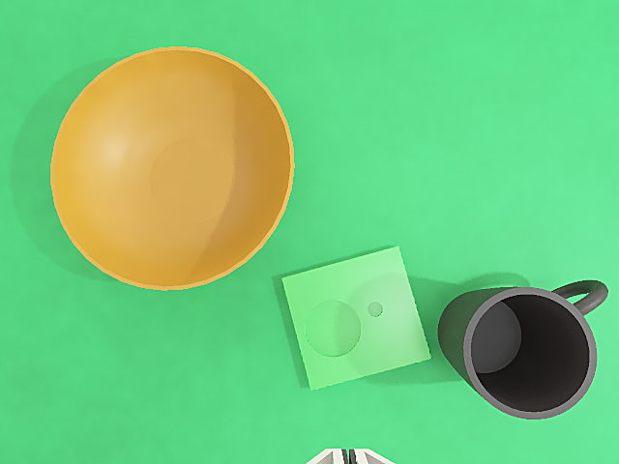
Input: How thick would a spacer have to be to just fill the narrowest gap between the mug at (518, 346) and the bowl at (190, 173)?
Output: 0.148 m
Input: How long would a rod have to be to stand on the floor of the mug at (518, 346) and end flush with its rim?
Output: 0.096 m
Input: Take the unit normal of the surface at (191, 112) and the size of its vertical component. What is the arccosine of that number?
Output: 33 deg
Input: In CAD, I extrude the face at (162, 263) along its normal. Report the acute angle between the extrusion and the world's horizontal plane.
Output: 41 deg
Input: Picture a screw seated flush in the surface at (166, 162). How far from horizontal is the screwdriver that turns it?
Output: 90 deg
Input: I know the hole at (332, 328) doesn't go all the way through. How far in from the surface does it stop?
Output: 0.005 m
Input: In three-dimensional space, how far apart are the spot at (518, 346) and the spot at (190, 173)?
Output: 0.321 m
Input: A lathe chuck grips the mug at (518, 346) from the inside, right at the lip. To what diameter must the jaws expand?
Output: 0.073 m
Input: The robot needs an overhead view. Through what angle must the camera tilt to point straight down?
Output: 7 deg
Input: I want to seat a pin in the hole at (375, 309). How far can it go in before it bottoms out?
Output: 0.005 m
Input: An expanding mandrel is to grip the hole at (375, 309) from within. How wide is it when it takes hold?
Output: 0.013 m
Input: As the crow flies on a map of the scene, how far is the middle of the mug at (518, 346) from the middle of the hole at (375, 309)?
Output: 0.092 m
